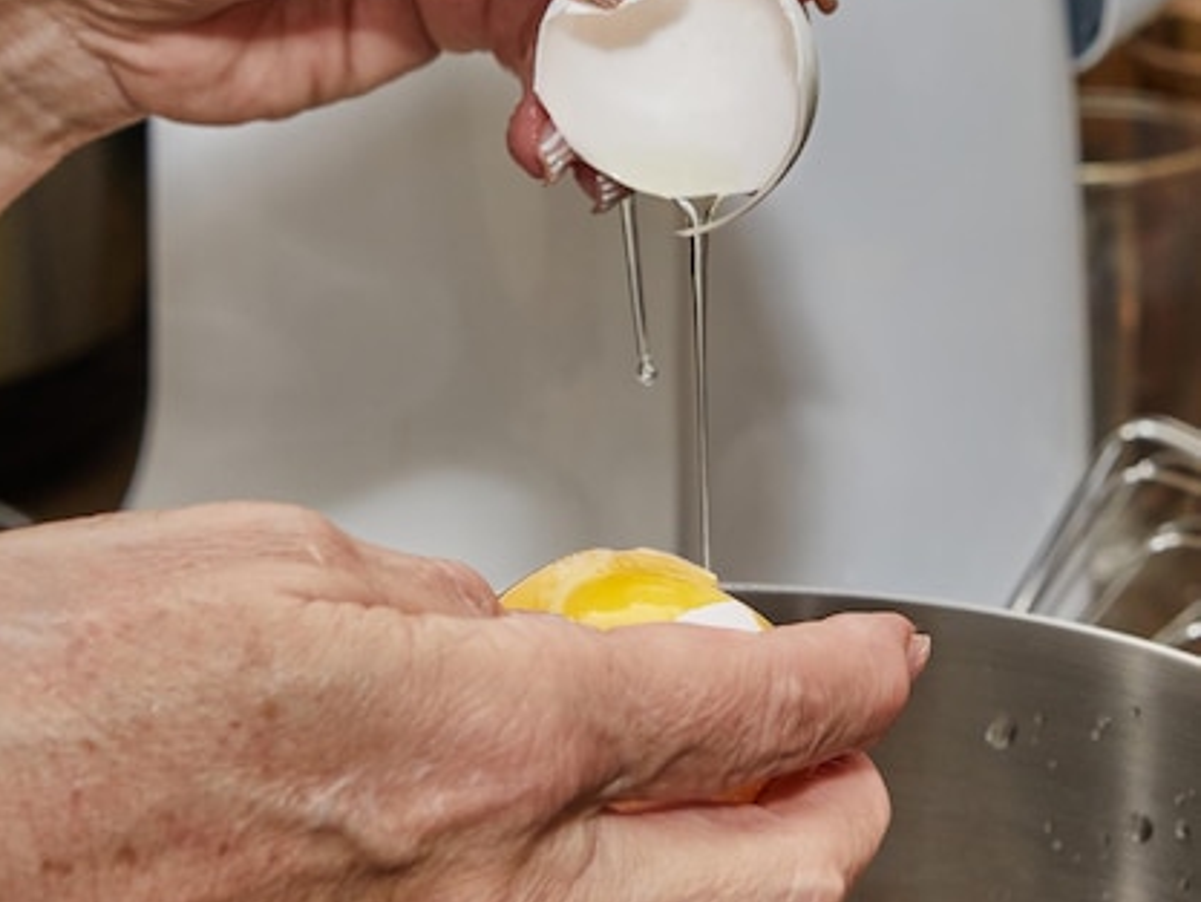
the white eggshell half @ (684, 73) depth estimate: 70 centimeters
